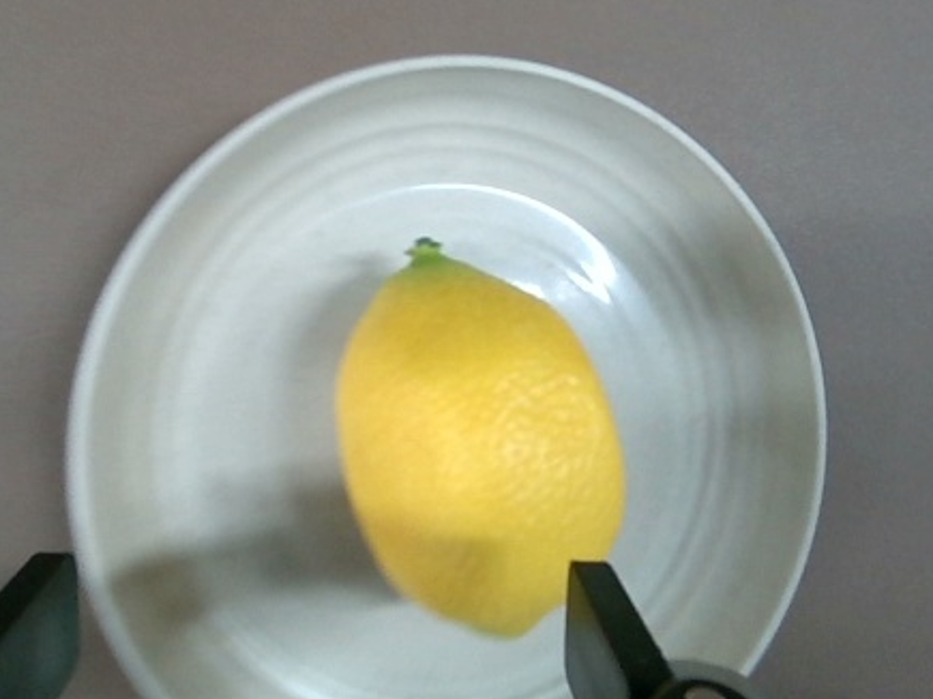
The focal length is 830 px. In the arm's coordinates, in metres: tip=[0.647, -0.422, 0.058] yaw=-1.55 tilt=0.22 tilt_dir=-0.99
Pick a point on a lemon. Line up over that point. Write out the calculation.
Lemon: at (481, 449)
Spot straight below the gripper: (298, 532)
Offset right in the picture ≈ 0.033 m
Offset up in the picture ≈ 0.028 m
Picture right, in the arm's axes = (cos(yaw), sin(yaw)) = (cos(-1.55), sin(-1.55)) = (0.021, -1.000)
Picture up, in the arm's axes = (-sin(yaw), cos(yaw)) = (1.000, 0.021)
Move = offset right · picture right + offset up · picture up = 0.033 · (0.021, -1.000) + 0.028 · (1.000, 0.021) = (0.029, -0.032) m
New position = tip + move = (0.647, -0.422) + (0.029, -0.032) = (0.676, -0.454) m
Length of the move = √(0.029² + (-0.032)²) = 0.043 m
Lined up before moving (within 0.02 m)? 0.043 ≥ 0.02, so no
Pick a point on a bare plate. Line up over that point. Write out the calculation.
Bare plate: at (243, 603)
Spot straight below the gripper: (298, 532)
Offset right in the picture ≈ -0.015 m
Offset up in the picture ≈ -0.016 m
Picture right, in the arm's axes = (cos(yaw), sin(yaw)) = (cos(-1.55), sin(-1.55)) = (0.021, -1.000)
Picture up, in the arm's axes = (-sin(yaw), cos(yaw)) = (1.000, 0.021)
Move = offset right · picture right + offset up · picture up = -0.015 · (0.021, -1.000) + (-0.016) · (1.000, 0.021) = (-0.016, 0.015) m
New position = tip + move = (0.647, -0.422) + (-0.016, 0.015) = (0.631, -0.407) m
Length of the move = √((-0.016)² + 0.015²) = 0.022 m
Lined up before moving (within 0.02 m)? 0.022 ≥ 0.02, so no
